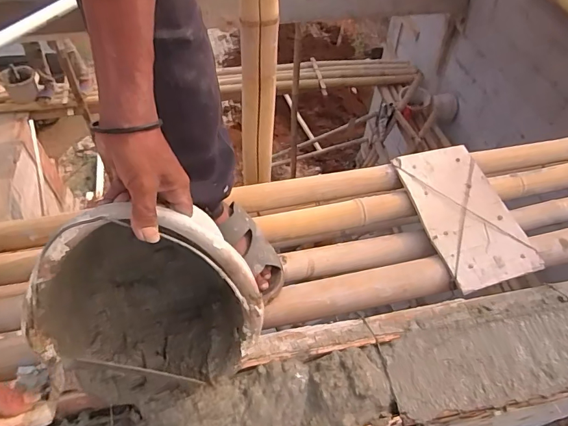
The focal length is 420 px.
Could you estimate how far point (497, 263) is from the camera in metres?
0.74

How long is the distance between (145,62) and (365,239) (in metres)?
0.55

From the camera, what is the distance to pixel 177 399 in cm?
49.4

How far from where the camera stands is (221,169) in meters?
0.66

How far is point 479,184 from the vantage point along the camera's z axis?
2.808 feet

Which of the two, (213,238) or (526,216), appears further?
(526,216)

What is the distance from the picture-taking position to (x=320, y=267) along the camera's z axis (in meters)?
0.77

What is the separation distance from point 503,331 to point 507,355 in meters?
0.04

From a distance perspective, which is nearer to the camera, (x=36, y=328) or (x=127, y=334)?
(x=36, y=328)

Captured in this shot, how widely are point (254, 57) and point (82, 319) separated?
495 mm

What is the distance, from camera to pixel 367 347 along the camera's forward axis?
58.0 cm

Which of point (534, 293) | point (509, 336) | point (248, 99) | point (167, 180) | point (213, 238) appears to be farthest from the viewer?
point (248, 99)

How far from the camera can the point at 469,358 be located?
1.881 ft

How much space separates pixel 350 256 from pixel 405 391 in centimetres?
28.9

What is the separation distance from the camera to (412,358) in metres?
0.57

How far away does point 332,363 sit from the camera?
554mm

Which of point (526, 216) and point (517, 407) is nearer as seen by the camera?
point (517, 407)

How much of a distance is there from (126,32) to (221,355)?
37.1cm

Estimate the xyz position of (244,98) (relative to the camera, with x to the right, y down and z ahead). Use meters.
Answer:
(-0.077, -0.225, 0.824)

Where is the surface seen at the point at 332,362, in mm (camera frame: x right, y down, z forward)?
(64, 196, 555)

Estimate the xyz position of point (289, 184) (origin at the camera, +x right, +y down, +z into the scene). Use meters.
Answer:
(0.011, -0.058, 0.841)

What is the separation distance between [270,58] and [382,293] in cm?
46.3

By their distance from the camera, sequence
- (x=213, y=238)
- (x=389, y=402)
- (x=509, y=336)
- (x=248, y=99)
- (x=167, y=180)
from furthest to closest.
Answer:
1. (x=248, y=99)
2. (x=509, y=336)
3. (x=389, y=402)
4. (x=213, y=238)
5. (x=167, y=180)
